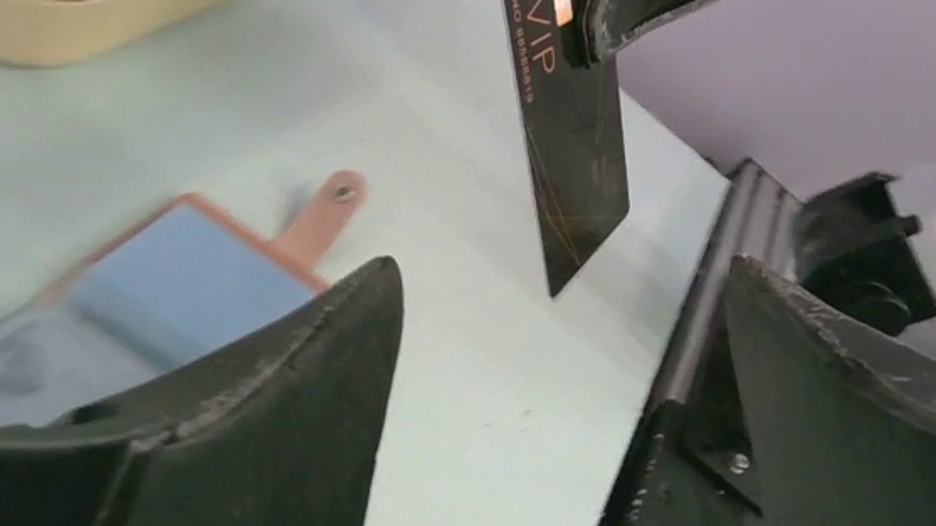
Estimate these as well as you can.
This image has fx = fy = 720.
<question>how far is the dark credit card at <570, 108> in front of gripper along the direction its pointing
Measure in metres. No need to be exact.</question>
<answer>0.06 metres.</answer>
